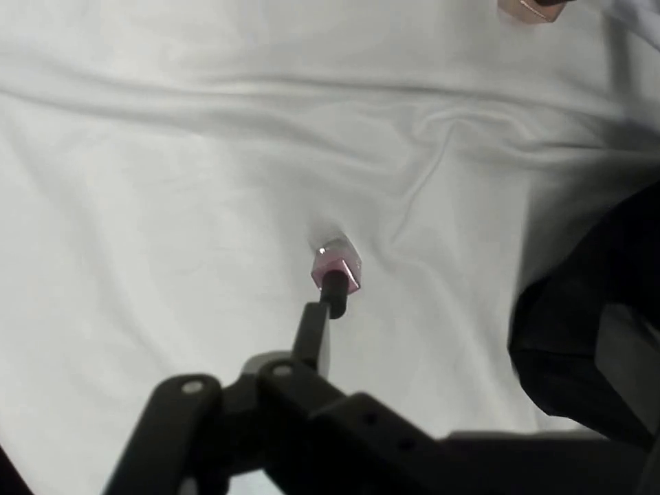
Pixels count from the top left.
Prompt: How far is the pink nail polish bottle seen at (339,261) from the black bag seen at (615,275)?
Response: ~0.168 meters

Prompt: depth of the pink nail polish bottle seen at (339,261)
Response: ~0.338 meters

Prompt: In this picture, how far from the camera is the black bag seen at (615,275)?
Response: ~0.275 meters

